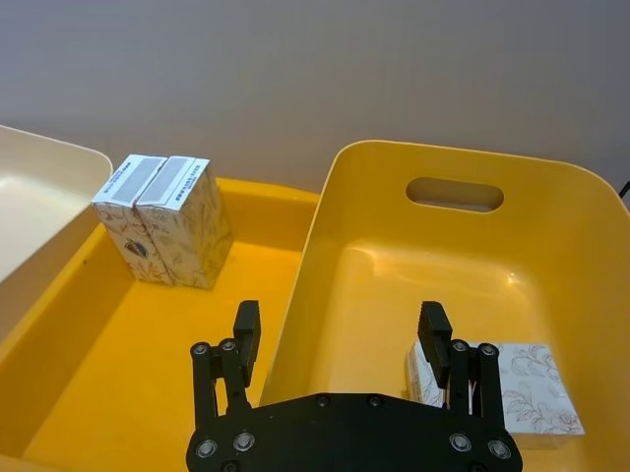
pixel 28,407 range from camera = 25.3cm
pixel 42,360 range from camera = 25.9cm
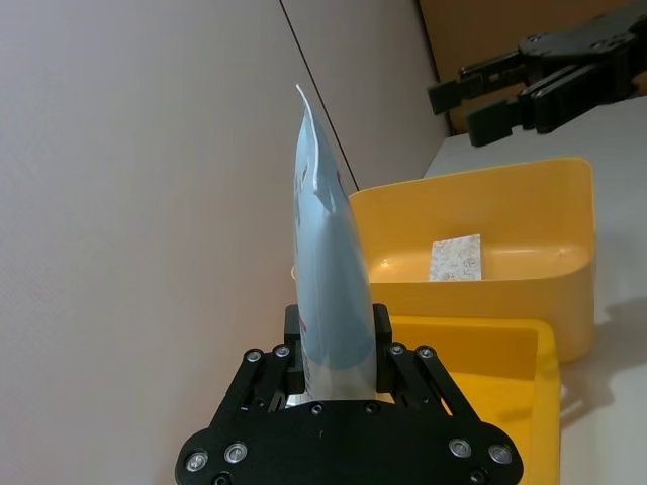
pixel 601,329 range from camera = 37.4cm
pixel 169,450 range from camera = 33.2cm
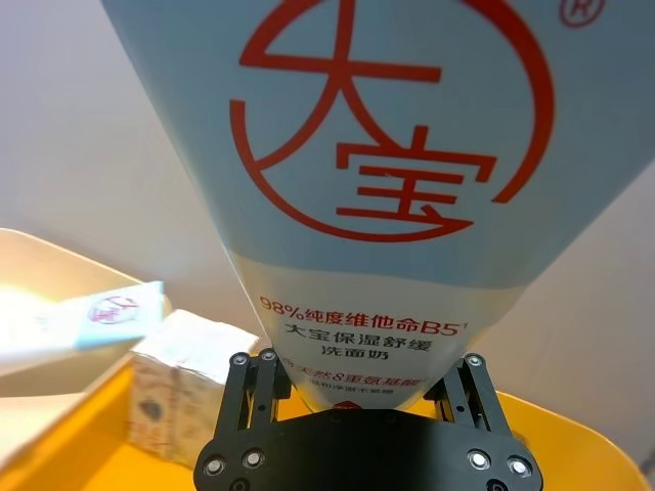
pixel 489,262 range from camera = 6.9cm
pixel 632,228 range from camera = 26.2cm
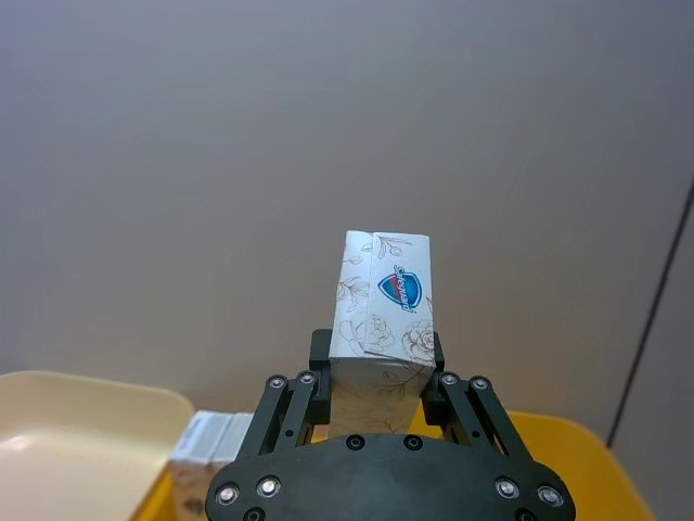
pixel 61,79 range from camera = 36.1cm
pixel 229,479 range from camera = 11.3cm
